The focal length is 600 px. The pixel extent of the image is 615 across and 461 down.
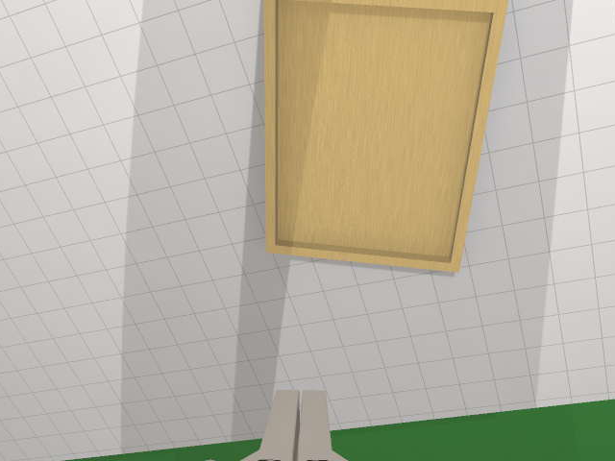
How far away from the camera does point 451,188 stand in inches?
16.03

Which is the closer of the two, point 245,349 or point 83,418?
point 245,349

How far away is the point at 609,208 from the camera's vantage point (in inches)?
15.75

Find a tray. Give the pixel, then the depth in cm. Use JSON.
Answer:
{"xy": [376, 126], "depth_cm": 39.4}

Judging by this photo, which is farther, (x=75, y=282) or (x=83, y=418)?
(x=83, y=418)

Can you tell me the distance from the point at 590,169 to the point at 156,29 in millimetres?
294

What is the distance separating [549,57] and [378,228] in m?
0.156

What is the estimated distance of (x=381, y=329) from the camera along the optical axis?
0.479 m

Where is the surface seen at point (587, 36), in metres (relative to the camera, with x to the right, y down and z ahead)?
(0.164, -0.113, 0.351)

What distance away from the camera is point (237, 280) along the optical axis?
1.563 ft

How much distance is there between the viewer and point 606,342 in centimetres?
45.2

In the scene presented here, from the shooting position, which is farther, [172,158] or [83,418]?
[83,418]

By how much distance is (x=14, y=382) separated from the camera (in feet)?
1.884

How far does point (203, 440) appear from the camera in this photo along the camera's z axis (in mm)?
575

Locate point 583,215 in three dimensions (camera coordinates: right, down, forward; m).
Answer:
(0.187, -0.010, 0.405)

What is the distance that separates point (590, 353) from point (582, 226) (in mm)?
114

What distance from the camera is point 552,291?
0.438 m

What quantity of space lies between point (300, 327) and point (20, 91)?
26.9cm
